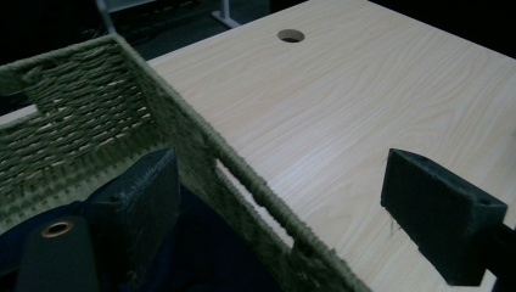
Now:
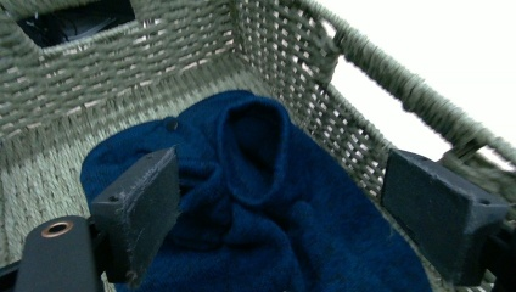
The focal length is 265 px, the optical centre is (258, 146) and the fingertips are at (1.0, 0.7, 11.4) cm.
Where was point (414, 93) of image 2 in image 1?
[259, 192]
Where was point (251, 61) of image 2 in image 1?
[165, 133]
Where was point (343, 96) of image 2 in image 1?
[227, 180]
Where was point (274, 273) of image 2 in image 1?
out of view
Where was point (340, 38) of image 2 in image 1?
[205, 138]
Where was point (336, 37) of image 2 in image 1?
[203, 136]
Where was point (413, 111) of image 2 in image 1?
[263, 206]
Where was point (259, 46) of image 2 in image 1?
[166, 124]
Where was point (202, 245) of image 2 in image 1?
out of view
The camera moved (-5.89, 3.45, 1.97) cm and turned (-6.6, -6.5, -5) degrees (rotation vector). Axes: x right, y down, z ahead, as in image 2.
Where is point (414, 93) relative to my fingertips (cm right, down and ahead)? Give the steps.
Same point in image 1: (259, 192)
Lens distortion: small
Corrected for the turn = (259, 192) rotated by (6.6, 6.5, 5) degrees = (286, 162)
Disparity in x = 286 - 414 = -128 px
Pixels from centre = 286 - 258 = 28 px
Depth = (focal length * move right - pixels from centre * move ahead) / disparity = (265 * (-5.89) - 28 * 1.97) / (-128) = (-1560.85 - 55.16) / (-128) = -1616.01 / (-128) = 12.6 cm
Right of the camera = (x - centre x) * depth / focal length = (414 - 258) * 12.6 / 265 = 7.4 cm
Down from the camera = (y - centre y) * depth / focal length = (93 - 146) * 12.6 / 265 = -2.5 cm
Offset = (right, down, depth) - fingertips = (7.4, -2.5, 12.6) - (1.0, 0.7, 11.4) = (6.4, -3.2, 1.2) cm
Between the fingers? no
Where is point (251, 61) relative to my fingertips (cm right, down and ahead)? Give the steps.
Same point in image 1: (165, 133)
Lens distortion: small
Corrected for the turn = (165, 133) rotated by (6.6, 6.5, 5) degrees = (199, 96)
Disparity in x = 199 - 251 = -52 px
Pixels from centre = 199 - 258 = -59 px
Depth = (focal length * move right - pixels from centre * move ahead) / disparity = (265 * (-5.89) - (-59) * 1.97) / (-52) = (-1560.85 - (-116.23)) / (-52) = -1444.62 / (-52) = 27.8 cm
Right of the camera = (x - centre x) * depth / focal length = (251 - 258) * 27.8 / 265 = -0.7 cm
Down from the camera = (y - centre y) * depth / focal length = (61 - 146) * 27.8 / 265 = -8.9 cm
Offset = (right, down, depth) - fingertips = (-0.7, -8.9, 27.8) - (1.0, 0.7, 11.4) = (-1.7, -9.6, 16.4) cm
Between the fingers? no
